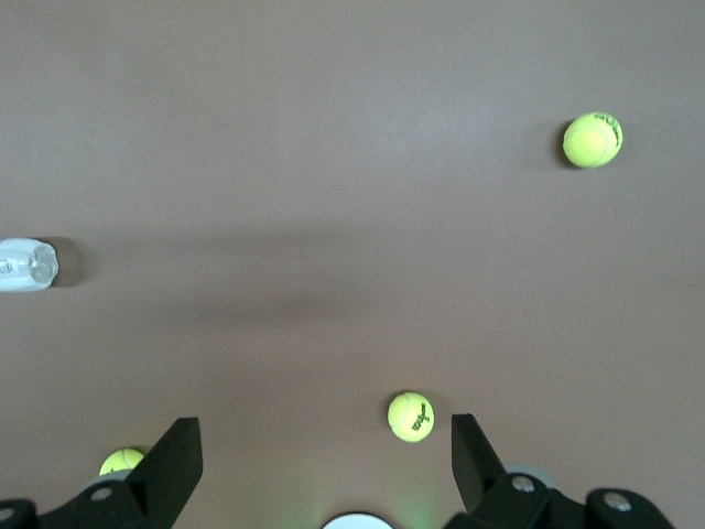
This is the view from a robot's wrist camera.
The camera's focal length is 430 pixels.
Q: Is point [362, 169] more in the foreground than point [328, 492]? Write 1 for yes and 0 for no.
A: 1
Q: From the camera, how far is point [659, 190] (centimeters)?
A: approx. 58.1 cm
Q: Tell me which of point [64, 416] and point [552, 186] is more distant from the lens.
A: point [64, 416]
Q: camera to point [343, 349] distance pls
In centimeters, please.
A: approx. 64.8 cm
Q: Say the depth of point [408, 101]. In centimeters, please.
A: approx. 56.2 cm
